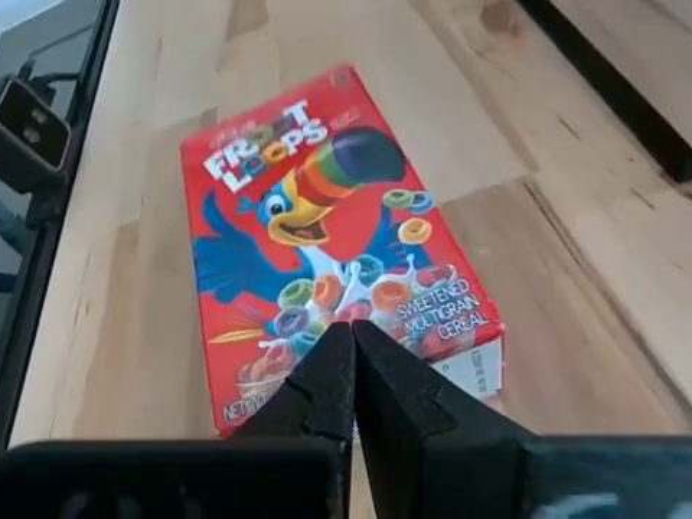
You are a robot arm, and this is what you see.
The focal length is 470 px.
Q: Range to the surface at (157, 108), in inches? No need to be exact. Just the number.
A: 11
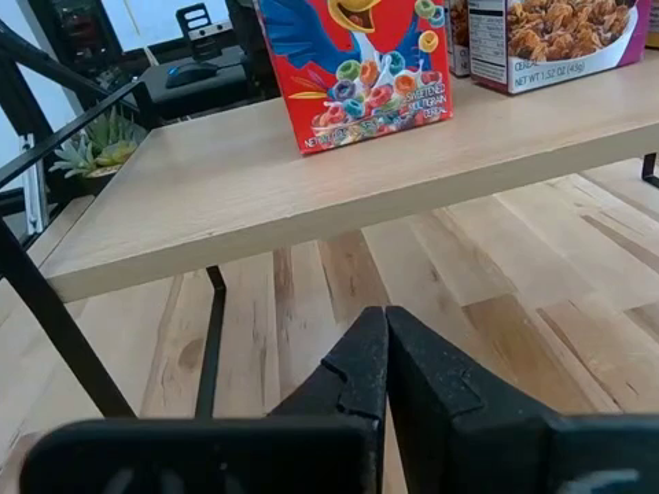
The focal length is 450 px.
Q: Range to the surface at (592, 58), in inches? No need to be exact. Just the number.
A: 8
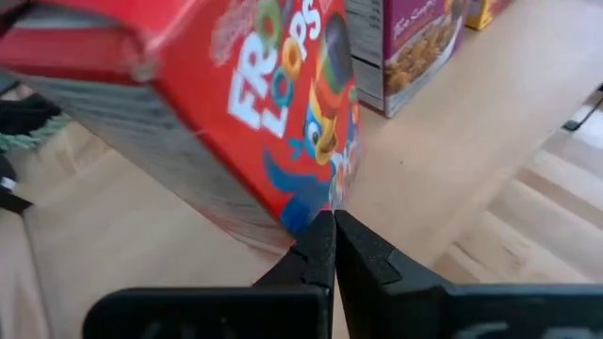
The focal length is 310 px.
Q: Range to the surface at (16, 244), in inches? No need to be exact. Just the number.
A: 7
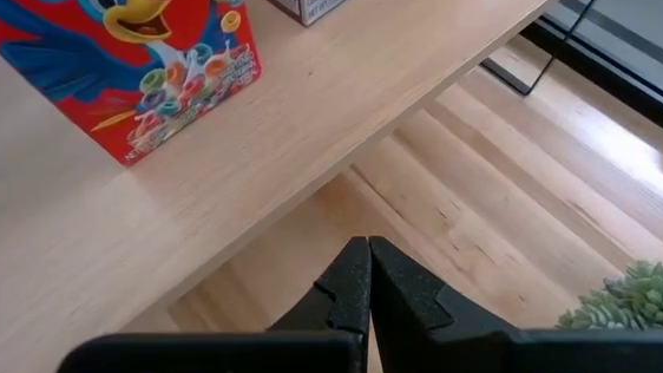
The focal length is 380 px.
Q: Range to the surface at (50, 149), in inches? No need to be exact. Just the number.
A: 6
